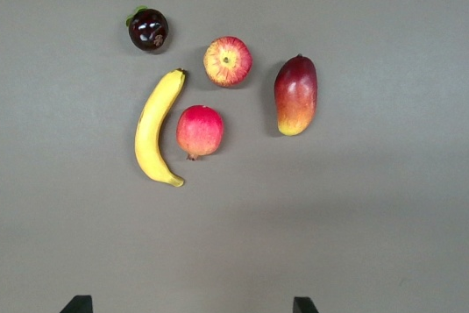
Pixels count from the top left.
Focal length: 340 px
Operator: In this gripper camera view, is the dark maroon fruit at pixel (147, 24) too wide to fit between fingers that open to 0.1m?
Robot: No.
Operator: The apple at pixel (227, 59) is the destination. Which way should the dark maroon fruit at pixel (147, 24) be pushed: left or right?
Robot: Right.
Operator: Does the width of the pomegranate fall short of 0.036m?
Robot: No.
Operator: With an aperture of 0.03m, is the gripper too narrow for the apple?
Robot: Yes.
Operator: Which direction on screen, down or up, brings the apple to the pomegranate?
Robot: Down.
